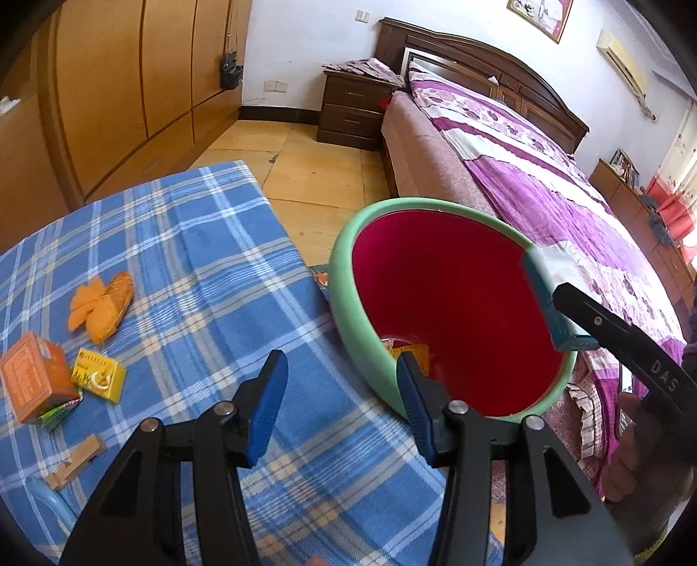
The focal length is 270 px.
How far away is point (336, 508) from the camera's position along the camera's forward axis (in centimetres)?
11.5

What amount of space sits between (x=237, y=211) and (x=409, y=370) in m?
0.22

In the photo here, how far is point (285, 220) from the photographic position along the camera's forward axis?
1.08 meters

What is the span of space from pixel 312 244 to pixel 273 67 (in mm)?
1500

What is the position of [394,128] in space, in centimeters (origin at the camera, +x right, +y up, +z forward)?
(25.5, 82.3, 119.0)

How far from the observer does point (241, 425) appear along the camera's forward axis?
71mm

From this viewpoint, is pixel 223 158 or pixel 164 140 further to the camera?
pixel 223 158

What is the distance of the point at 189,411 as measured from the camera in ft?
0.43

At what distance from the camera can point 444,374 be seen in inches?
15.42

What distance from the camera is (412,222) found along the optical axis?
28.1 centimetres

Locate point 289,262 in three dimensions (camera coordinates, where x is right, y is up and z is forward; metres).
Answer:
(-0.045, 0.021, 0.217)

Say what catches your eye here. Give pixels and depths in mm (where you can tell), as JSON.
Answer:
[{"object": "yellow box", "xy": [99, 379]}, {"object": "blue checked cloth", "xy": [183, 270], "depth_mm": 190}, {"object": "orange carton", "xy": [35, 375]}]

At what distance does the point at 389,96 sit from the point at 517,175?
1128 mm

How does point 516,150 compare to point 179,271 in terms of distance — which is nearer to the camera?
point 179,271

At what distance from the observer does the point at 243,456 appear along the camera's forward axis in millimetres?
62

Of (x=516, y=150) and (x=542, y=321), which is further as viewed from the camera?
(x=516, y=150)

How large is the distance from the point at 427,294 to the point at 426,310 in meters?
0.03

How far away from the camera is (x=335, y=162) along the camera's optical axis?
1.46 m
